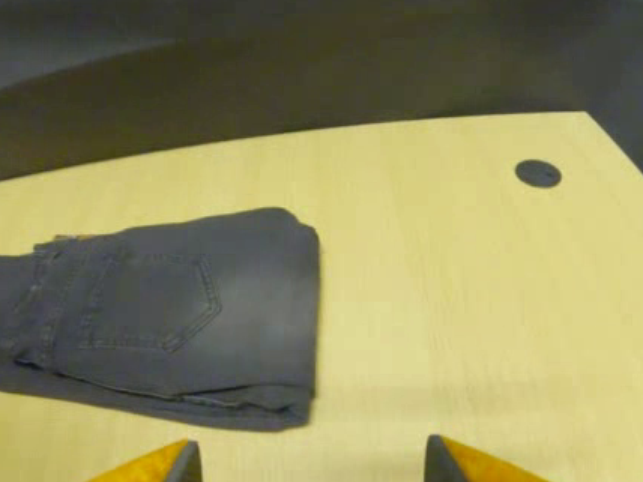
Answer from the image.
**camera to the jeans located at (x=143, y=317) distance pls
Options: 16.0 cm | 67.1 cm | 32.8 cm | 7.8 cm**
32.8 cm

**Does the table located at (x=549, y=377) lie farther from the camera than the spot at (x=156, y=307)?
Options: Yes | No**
No

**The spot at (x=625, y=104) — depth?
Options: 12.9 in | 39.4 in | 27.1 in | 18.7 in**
18.7 in

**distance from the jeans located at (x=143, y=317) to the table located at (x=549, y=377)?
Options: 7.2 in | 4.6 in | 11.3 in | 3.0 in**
11.3 in

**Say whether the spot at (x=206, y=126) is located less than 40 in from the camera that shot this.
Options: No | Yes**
Yes

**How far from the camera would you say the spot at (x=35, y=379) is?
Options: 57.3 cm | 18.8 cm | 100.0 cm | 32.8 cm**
32.8 cm

